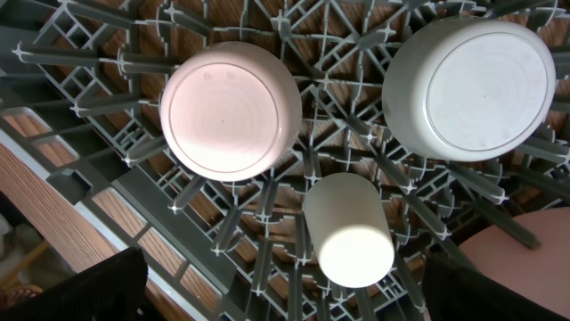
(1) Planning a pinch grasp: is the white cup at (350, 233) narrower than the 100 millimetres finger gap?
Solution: yes
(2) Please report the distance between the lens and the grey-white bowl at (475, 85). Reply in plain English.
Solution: The camera is separated from the grey-white bowl at (475, 85) by 199 millimetres.
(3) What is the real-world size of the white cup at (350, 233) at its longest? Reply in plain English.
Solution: Measured end to end, the white cup at (350, 233) is approximately 101 millimetres.
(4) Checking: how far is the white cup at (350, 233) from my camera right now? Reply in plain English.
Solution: From the look of it, the white cup at (350, 233) is 209 millimetres from the camera.
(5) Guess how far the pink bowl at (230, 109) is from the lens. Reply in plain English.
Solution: Seen from the camera, the pink bowl at (230, 109) lies at a depth of 207 millimetres.
